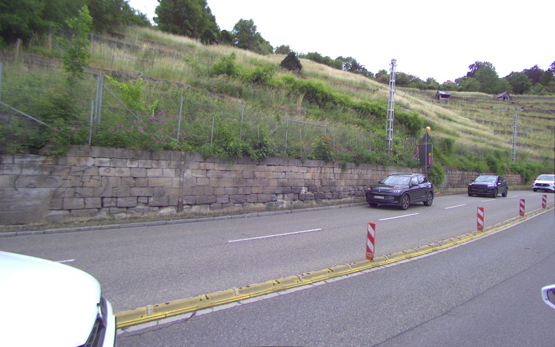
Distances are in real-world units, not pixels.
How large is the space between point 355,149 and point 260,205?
6.89 m

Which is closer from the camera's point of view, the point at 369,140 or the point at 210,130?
the point at 210,130

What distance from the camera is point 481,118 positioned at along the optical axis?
67.6m

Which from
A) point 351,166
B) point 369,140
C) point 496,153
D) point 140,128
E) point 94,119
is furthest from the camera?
point 496,153

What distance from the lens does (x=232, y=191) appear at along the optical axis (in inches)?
427

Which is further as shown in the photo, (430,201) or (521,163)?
(521,163)

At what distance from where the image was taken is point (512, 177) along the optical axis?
34508 millimetres

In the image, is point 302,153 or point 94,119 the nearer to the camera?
point 94,119

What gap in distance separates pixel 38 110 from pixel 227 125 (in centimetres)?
565

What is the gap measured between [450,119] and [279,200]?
5085 centimetres

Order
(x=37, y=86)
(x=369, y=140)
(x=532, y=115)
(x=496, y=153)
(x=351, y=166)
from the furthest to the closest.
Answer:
(x=532, y=115) > (x=496, y=153) > (x=369, y=140) > (x=351, y=166) > (x=37, y=86)

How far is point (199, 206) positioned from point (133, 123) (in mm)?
3356

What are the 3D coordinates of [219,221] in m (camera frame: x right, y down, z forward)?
(-1.95, 1.42, 9.19)

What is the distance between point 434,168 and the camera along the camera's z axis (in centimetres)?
2331

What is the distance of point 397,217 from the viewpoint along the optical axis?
10408 mm

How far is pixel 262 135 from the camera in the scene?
37.5 feet

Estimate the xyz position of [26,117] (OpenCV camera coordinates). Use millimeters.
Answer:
(-7450, -1648, 8361)

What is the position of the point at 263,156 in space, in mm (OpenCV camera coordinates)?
(-643, -758, 11590)

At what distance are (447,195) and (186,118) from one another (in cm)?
1775

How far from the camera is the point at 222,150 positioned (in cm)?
1038

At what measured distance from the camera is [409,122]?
1019 inches

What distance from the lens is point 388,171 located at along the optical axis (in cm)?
1807

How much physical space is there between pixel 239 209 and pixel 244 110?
6361mm
